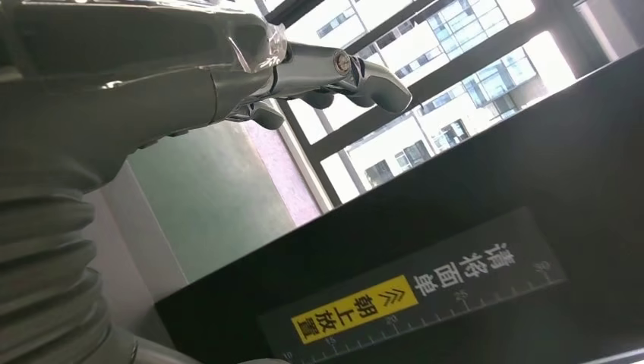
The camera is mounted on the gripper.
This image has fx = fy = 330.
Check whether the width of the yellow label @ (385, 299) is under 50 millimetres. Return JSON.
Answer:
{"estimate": true}
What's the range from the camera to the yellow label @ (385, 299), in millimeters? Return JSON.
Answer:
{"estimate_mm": 231}
